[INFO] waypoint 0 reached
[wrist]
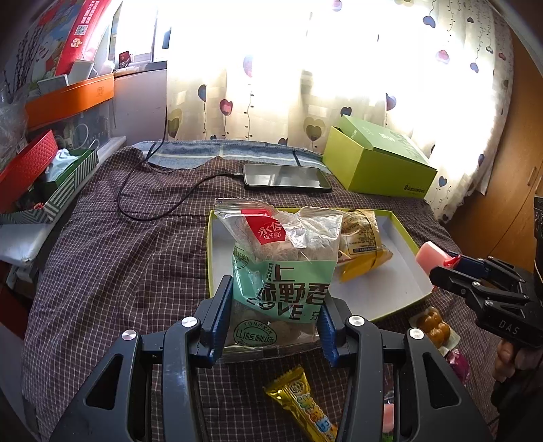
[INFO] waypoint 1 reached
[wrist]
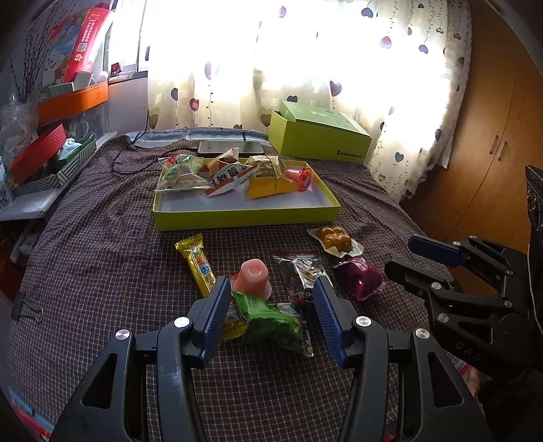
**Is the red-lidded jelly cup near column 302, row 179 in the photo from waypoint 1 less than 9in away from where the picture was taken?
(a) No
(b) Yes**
a

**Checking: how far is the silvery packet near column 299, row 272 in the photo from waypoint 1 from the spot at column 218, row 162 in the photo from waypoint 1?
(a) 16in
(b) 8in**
b

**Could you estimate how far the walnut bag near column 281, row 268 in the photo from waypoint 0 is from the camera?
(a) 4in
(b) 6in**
a

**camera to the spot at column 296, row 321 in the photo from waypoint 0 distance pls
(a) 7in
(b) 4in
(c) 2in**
b

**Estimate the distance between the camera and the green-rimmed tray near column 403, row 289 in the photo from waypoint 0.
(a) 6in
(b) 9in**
b

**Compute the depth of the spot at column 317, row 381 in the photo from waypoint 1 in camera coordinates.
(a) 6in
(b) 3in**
a

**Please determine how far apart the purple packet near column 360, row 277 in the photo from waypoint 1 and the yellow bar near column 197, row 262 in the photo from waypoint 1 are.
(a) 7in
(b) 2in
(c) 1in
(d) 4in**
a

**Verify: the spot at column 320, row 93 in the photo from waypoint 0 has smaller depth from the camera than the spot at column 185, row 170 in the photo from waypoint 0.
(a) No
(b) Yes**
a

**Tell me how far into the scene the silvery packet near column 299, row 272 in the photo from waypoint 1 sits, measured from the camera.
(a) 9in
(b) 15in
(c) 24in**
a

